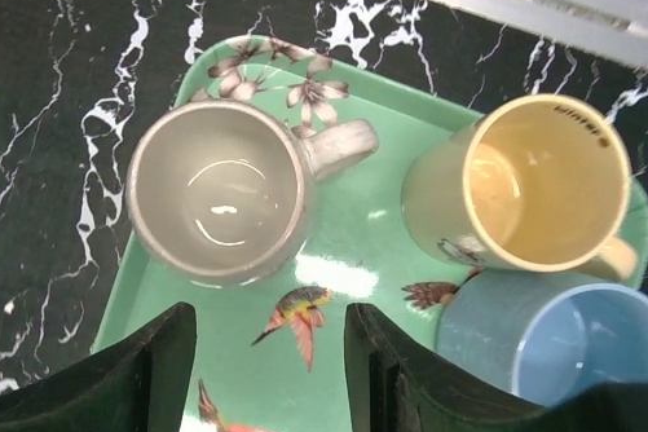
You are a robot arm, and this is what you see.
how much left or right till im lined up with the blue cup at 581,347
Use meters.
Right 0.190 meters
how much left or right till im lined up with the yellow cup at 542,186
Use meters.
Right 0.153 meters
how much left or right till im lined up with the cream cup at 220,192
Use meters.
Left 0.035 meters
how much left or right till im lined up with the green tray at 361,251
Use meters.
Right 0.050 meters
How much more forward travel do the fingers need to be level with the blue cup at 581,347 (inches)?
Roughly 2.9 inches
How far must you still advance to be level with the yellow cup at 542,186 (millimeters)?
Roughly 132 millimeters
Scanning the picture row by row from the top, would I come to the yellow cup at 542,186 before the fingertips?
Yes
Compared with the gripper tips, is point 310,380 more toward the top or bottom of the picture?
Bottom
